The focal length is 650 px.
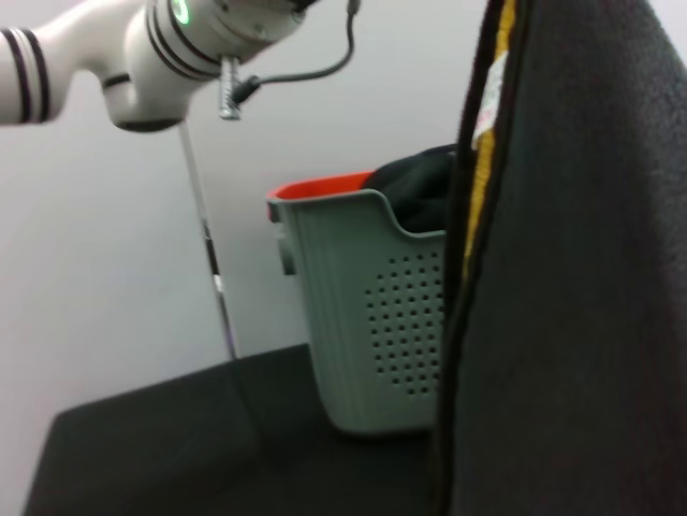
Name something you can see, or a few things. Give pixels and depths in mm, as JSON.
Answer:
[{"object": "storage box", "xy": [376, 312], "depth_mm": 477}]

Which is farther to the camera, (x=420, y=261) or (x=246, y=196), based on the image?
(x=246, y=196)

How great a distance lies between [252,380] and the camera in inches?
26.86

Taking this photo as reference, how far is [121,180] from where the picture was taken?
0.71 metres

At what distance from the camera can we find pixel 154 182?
718mm

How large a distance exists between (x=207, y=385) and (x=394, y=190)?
0.33 metres

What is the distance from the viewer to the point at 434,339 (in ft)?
1.58

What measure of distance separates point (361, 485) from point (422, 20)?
549 mm

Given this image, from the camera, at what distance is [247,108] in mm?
733

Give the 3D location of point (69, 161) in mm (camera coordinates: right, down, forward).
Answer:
(-298, -104, 695)

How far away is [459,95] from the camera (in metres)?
0.79

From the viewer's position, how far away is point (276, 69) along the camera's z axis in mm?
737

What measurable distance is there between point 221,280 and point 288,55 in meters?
0.27

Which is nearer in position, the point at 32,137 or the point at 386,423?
the point at 386,423

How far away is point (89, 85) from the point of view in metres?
0.69

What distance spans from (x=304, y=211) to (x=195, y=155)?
0.31 m

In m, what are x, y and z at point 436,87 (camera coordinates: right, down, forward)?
(0.103, -0.207, 0.784)
